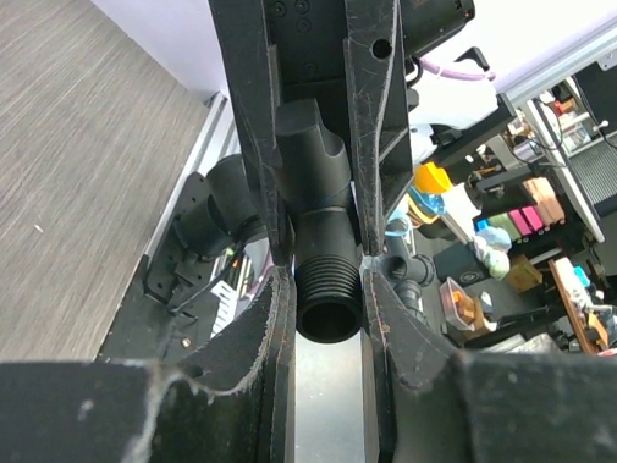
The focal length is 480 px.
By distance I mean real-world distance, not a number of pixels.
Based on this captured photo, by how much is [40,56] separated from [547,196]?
4.567m

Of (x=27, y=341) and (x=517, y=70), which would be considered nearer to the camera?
(x=27, y=341)

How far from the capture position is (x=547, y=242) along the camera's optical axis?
4.623m

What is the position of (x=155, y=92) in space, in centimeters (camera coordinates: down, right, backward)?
(-19.2, -20.9, -66.6)

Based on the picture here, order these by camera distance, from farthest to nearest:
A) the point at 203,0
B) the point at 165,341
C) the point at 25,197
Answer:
the point at 203,0 > the point at 165,341 > the point at 25,197

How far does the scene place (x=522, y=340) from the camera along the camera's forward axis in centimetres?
322.0

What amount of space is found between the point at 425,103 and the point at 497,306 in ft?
13.193

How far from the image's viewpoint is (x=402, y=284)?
922 millimetres

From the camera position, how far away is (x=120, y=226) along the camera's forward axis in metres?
0.515

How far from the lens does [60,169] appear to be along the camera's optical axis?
0.491 m

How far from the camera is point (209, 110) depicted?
0.751 metres

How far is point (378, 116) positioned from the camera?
175mm

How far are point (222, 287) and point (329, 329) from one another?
46.2 centimetres

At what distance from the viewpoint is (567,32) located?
2.207 feet

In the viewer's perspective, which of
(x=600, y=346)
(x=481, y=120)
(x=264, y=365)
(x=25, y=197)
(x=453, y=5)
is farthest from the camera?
(x=600, y=346)

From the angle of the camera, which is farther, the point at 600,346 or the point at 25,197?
the point at 600,346

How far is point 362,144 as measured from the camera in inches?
6.75

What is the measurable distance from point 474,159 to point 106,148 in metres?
1.082

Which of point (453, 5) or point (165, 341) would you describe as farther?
point (165, 341)

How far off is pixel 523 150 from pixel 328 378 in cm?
64.8

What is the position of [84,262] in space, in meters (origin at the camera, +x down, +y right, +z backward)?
(0.028, -0.209, -0.463)

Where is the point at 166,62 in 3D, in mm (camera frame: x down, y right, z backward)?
(-254, -213, -728)

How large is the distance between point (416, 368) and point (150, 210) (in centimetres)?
52.7
